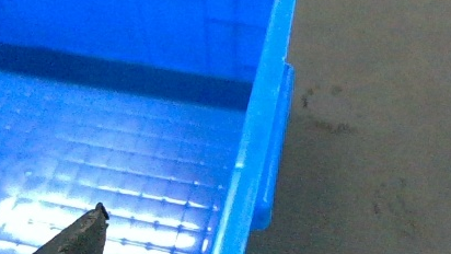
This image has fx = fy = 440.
1. Along the approach vector, what's the offset from the TCP to the blue crate? No need to be exact. Say it as you would aloud.
thirty-seven centimetres
2. Left or right: which way must the jaws travel to line up with the blue crate?
left
